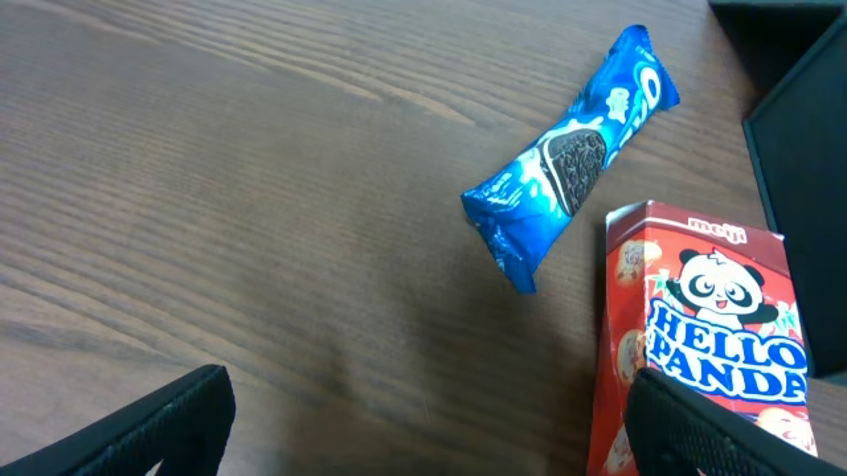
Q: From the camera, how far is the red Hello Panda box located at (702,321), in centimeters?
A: around 15.7 cm
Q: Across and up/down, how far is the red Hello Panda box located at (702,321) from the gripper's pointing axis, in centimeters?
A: right by 10.2 cm / down by 2.4 cm
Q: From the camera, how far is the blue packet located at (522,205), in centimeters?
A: around 18.4 cm
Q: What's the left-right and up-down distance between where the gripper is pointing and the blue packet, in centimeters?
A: right by 4.1 cm / up by 0.4 cm
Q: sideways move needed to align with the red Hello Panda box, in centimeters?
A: right by 10.2 cm
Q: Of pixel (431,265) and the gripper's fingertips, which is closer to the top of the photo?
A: pixel (431,265)
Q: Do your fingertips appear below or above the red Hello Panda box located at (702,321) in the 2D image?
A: below
